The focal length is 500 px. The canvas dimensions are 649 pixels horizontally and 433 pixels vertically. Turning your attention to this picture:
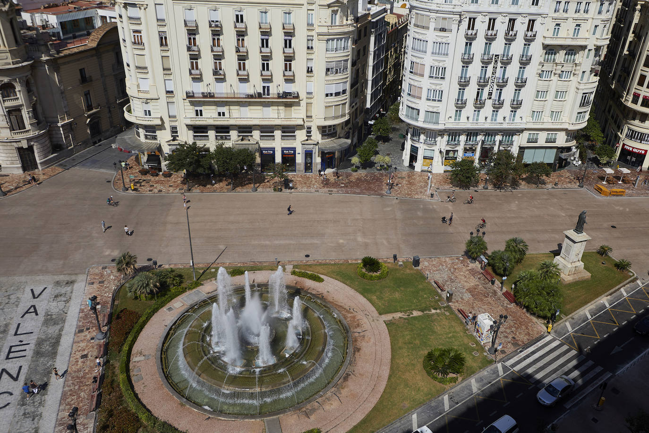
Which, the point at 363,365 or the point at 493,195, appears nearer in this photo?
the point at 363,365

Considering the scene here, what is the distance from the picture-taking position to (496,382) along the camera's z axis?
44.5m

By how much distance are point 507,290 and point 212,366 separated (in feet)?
109

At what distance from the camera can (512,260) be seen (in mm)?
57406

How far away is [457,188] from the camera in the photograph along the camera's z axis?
7894 centimetres

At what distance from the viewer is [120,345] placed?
46.9 m

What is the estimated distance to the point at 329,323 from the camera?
50.4m

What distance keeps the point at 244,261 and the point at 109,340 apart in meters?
17.9

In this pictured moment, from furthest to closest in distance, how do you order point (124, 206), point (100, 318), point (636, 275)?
1. point (124, 206)
2. point (636, 275)
3. point (100, 318)

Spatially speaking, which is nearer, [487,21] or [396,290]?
[396,290]

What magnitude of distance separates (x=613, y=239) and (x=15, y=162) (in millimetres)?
88241

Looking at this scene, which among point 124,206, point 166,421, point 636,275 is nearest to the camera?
point 166,421

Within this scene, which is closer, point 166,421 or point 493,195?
point 166,421

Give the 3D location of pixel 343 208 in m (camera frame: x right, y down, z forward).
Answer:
(2.72, -1.13, 72.19)

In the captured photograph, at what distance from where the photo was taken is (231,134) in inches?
3061

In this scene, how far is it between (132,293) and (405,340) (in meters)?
28.8

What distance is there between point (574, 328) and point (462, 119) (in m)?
39.0

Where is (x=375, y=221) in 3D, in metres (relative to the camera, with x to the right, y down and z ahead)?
(7.08, 0.76, 69.12)

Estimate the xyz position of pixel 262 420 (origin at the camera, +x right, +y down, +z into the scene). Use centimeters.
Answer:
(-500, 1656, 4019)

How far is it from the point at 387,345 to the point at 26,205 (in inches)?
2153

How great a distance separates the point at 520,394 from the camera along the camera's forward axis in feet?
142

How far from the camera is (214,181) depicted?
255 feet

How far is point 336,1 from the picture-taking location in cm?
7025
